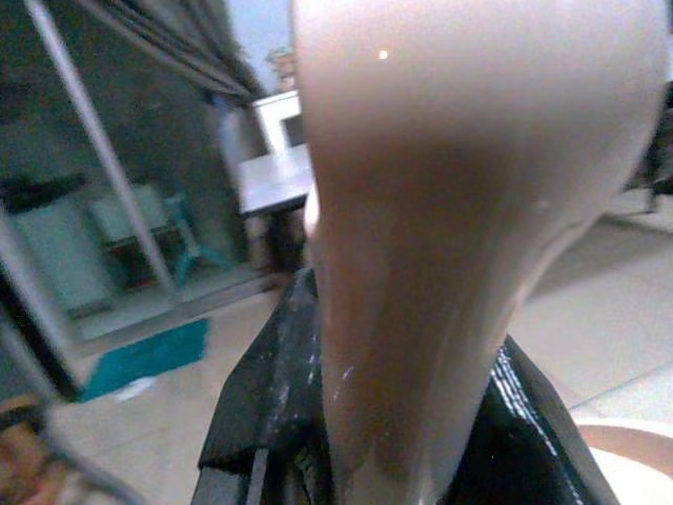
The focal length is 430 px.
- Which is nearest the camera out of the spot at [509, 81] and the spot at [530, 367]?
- The spot at [509, 81] is closest.
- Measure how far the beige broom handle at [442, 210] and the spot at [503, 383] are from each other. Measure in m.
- ~0.030 m
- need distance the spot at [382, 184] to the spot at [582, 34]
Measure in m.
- Looks like 0.026 m.
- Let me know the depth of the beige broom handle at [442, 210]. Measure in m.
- Maybe 0.049 m.
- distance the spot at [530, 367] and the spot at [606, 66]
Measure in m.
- roughly 0.047 m
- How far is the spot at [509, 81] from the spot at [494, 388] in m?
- Roughly 0.042 m.
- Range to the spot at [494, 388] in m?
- Looks like 0.062 m.
